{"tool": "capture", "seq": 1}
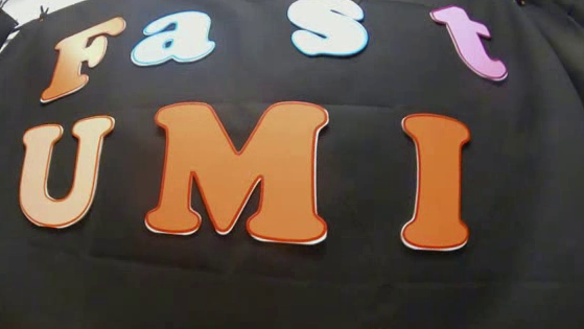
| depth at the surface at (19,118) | 73.6 centimetres |
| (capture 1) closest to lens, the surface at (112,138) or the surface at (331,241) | the surface at (331,241) |
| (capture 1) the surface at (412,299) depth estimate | 54.0 centimetres |
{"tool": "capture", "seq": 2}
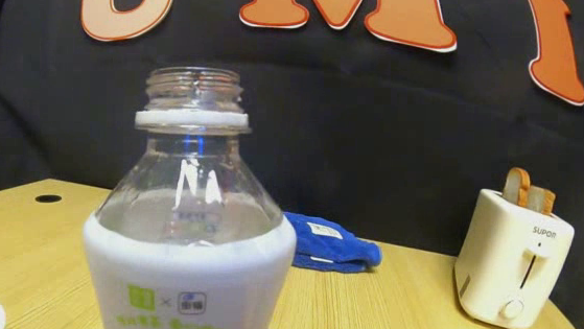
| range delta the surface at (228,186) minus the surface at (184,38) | -46.1 centimetres |
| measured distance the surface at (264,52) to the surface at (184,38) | 14.8 centimetres |
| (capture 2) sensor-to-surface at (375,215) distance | 53.6 centimetres |
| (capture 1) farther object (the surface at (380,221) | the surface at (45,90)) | the surface at (45,90) |
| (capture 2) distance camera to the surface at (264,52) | 52.7 centimetres |
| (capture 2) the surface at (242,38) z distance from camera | 52.9 centimetres |
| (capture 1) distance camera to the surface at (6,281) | 54.1 centimetres |
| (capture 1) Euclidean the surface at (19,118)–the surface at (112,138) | 39.4 centimetres |
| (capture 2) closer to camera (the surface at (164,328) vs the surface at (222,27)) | the surface at (164,328) |
